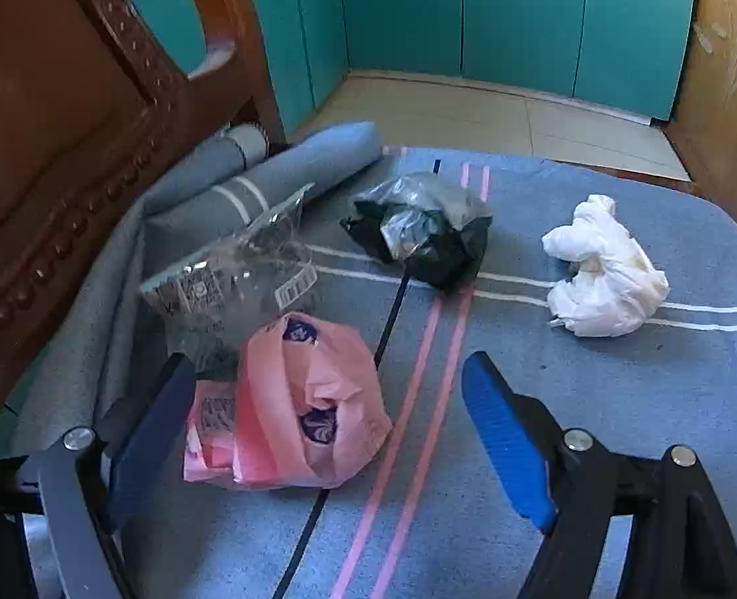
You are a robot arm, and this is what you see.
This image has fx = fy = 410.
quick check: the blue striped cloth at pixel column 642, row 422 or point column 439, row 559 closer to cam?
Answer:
Point column 439, row 559
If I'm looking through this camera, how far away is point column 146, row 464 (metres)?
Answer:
0.07 metres
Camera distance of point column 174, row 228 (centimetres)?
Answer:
17 centimetres
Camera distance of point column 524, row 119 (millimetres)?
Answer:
1187 millimetres
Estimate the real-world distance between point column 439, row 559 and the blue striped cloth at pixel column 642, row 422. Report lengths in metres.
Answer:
0.11 metres
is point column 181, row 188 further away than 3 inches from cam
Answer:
Yes
